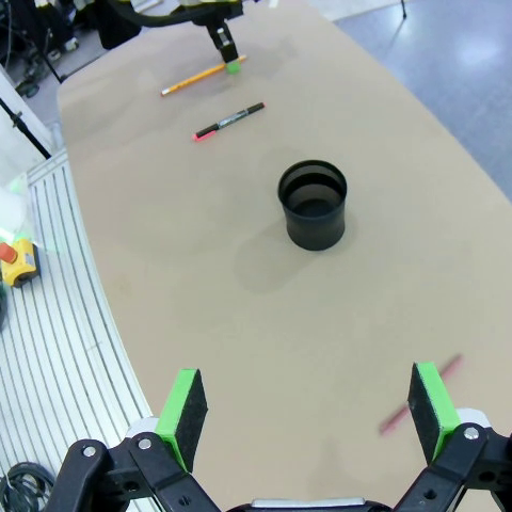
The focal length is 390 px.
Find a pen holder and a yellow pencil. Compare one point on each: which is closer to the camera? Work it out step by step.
Pen holder: at (312, 191), depth ≈ 50.4 cm
Yellow pencil: at (219, 68), depth ≈ 67.6 cm
Compare the depths: 50.4 < 67.6
Closer: pen holder
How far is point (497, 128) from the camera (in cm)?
171.5
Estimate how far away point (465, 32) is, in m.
2.00
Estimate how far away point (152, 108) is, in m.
0.66
